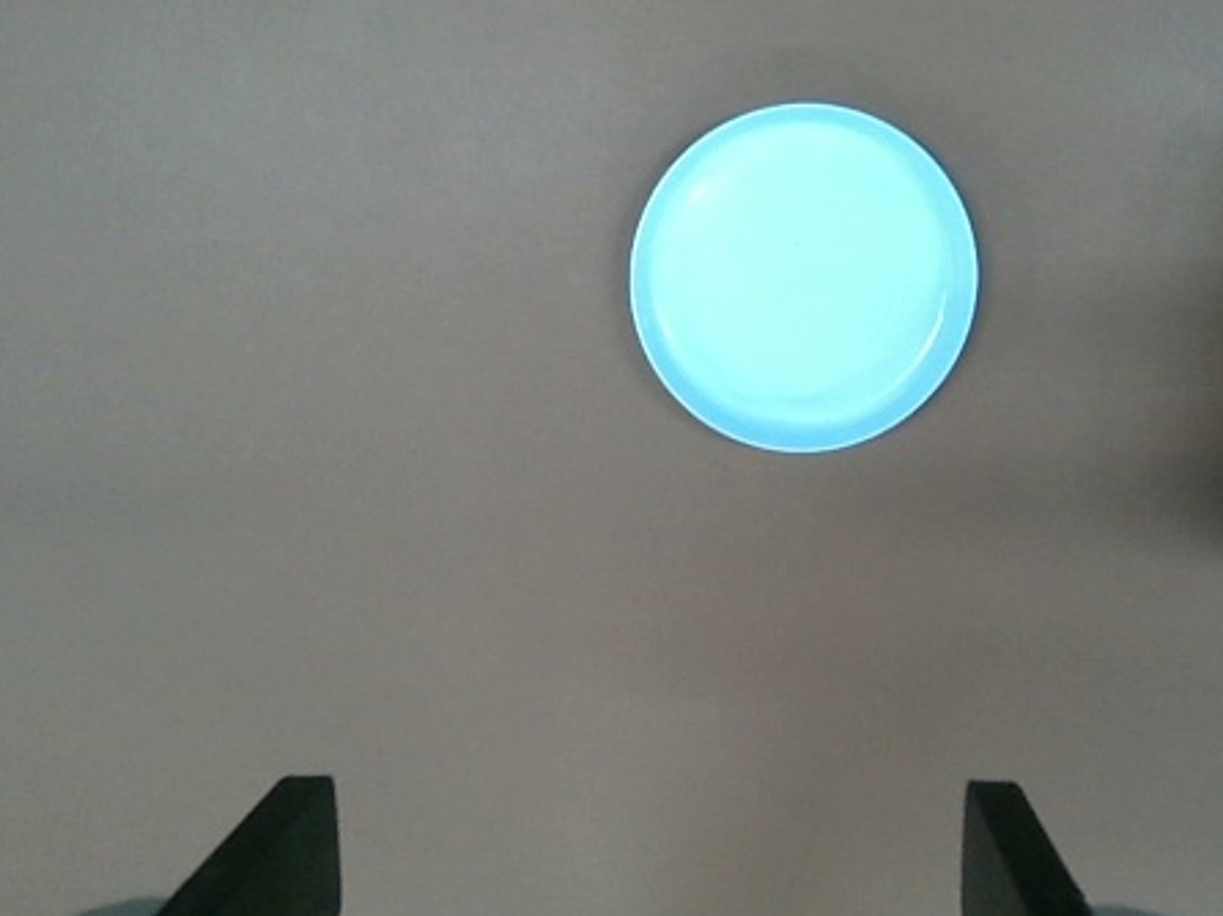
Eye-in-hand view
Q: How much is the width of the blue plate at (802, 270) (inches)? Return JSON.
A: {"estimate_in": 7}
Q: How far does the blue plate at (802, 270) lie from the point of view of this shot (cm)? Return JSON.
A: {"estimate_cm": 58}
